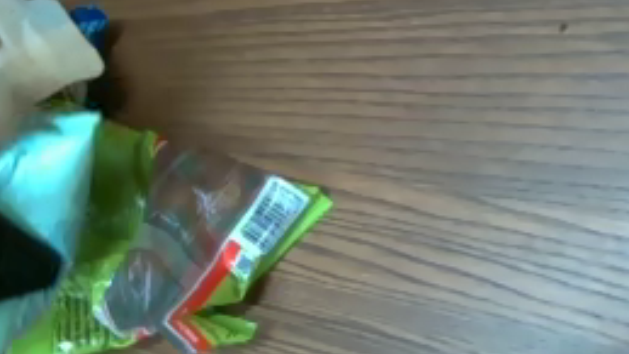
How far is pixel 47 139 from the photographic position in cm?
39.7

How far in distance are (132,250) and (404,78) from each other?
161 mm

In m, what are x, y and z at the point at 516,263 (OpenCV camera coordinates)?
(0.094, 0.040, 0.360)

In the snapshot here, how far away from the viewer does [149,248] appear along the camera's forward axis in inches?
15.36

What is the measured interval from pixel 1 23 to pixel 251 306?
20.6 cm

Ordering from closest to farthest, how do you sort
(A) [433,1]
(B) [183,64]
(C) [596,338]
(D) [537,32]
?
1. (C) [596,338]
2. (D) [537,32]
3. (A) [433,1]
4. (B) [183,64]

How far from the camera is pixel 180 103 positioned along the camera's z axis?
0.45m

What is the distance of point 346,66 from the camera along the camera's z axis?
1.353 feet

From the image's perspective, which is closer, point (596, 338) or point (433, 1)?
point (596, 338)

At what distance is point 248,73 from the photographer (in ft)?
1.43

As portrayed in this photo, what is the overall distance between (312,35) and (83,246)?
16.3cm

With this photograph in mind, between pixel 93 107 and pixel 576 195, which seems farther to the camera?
pixel 93 107

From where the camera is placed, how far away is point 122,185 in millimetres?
415

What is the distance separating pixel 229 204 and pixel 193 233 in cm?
2.3

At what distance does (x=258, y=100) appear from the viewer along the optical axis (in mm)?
430

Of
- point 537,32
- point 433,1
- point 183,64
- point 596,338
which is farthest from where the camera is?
point 183,64

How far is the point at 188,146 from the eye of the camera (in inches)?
17.32

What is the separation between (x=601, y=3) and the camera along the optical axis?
14.38 inches

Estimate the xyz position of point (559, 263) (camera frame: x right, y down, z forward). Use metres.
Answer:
(0.112, 0.039, 0.352)

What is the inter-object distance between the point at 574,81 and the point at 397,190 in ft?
0.33

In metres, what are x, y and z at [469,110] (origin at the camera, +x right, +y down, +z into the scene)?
(0.076, -0.032, 0.382)

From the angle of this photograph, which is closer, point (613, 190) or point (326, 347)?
point (613, 190)

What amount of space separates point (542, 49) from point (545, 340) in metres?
0.14
